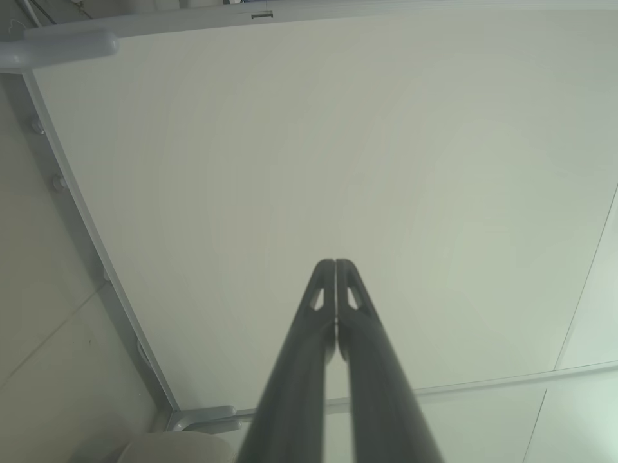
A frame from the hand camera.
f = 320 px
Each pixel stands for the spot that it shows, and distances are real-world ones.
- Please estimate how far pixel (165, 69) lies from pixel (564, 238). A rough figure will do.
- 944 mm
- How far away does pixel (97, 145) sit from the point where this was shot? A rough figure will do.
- 639 mm
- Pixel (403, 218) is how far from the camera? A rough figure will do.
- 696 mm
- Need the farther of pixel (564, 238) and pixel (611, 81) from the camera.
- pixel (564, 238)
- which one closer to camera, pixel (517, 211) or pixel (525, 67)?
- pixel (525, 67)
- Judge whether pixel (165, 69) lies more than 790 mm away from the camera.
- no
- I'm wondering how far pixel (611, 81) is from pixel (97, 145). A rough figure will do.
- 1031 mm
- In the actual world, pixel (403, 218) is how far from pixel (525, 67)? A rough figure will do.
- 377 mm
